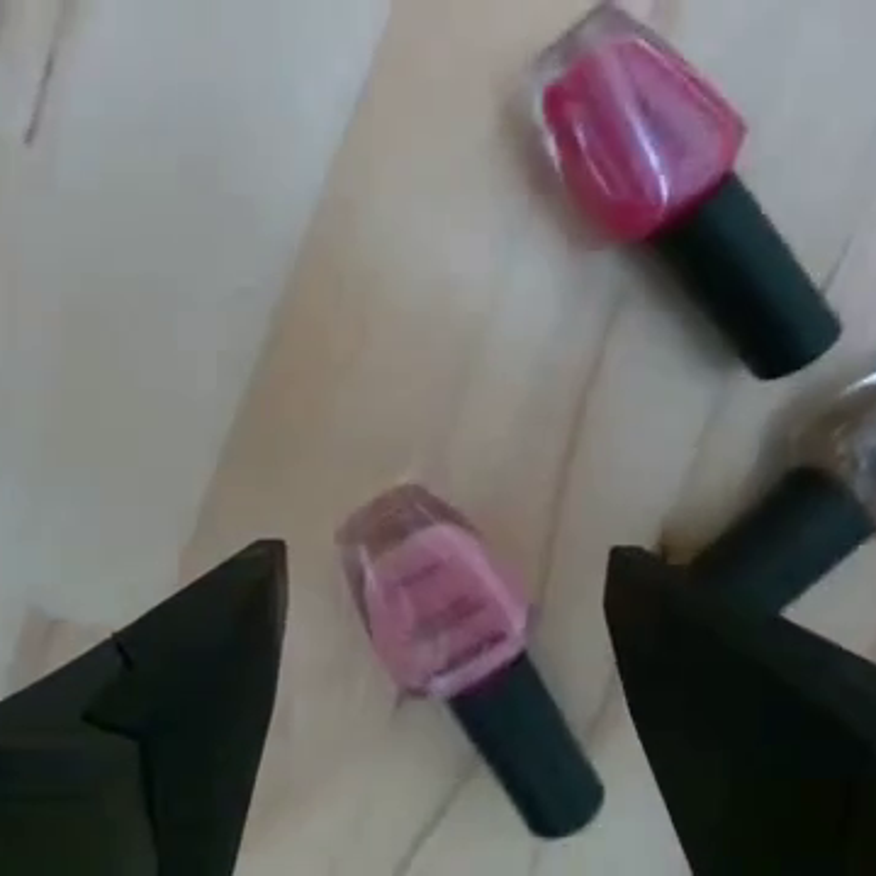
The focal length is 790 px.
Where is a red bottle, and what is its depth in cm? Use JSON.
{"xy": [641, 125], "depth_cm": 12.0}
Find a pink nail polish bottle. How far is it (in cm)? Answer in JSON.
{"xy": [439, 599], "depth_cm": 12.9}
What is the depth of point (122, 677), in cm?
6.7
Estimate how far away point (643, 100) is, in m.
0.120
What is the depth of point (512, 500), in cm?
14.2
